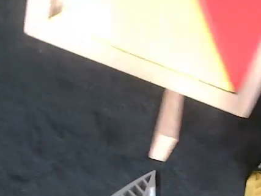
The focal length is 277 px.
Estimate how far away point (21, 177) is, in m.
0.19
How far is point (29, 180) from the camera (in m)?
0.19
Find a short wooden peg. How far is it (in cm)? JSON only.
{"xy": [167, 125], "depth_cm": 14.7}
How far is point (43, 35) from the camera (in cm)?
14.4
